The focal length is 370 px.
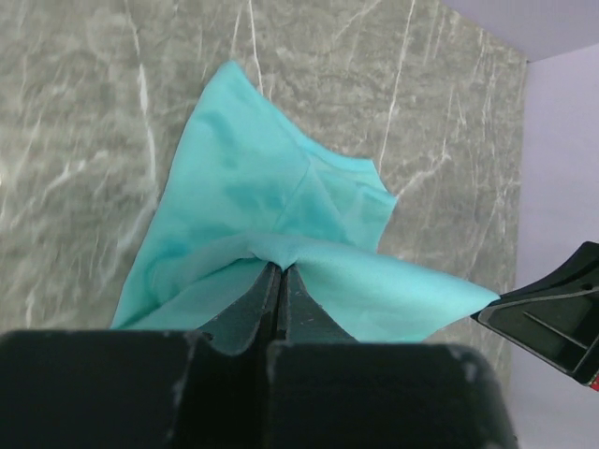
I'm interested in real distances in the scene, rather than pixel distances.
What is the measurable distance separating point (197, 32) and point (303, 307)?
25.8cm

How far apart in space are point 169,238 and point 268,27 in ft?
0.648

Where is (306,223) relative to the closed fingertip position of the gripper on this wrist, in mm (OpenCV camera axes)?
(14, -21, 189)

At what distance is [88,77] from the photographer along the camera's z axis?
233 mm

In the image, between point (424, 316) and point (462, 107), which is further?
point (462, 107)

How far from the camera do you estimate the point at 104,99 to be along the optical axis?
0.786 feet

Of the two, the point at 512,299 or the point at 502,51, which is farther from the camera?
the point at 502,51

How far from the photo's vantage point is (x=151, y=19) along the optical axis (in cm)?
25.4

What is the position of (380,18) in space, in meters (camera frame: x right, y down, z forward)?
(0.090, -0.228, 0.396)

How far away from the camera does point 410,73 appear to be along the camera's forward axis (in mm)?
434

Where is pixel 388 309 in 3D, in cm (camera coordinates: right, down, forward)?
(5.1, 4.6, 20.4)

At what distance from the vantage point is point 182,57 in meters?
0.270

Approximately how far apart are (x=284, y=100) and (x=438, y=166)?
0.252 meters

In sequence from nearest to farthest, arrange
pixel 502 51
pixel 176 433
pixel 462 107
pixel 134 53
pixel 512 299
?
pixel 176 433
pixel 134 53
pixel 512 299
pixel 462 107
pixel 502 51

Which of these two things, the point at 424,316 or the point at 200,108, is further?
the point at 200,108

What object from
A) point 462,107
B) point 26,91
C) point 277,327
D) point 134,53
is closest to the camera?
point 277,327

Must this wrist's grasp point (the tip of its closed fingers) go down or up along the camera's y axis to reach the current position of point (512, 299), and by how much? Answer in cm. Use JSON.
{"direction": "down", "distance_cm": 3.7}

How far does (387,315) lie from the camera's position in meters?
0.208

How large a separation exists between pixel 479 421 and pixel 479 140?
1.949 ft

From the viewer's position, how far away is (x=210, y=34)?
28.1cm

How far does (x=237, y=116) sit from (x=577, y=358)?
312mm

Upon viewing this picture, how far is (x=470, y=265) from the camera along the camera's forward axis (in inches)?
21.66

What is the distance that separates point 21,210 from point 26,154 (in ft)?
0.111

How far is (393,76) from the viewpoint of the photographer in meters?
0.415

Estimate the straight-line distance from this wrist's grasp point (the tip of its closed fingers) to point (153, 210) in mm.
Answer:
154

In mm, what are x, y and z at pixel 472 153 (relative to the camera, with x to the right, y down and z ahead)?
(255, -107, 534)

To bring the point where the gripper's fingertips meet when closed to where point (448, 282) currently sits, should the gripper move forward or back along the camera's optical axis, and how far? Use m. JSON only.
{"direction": "forward", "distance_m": 0.081}
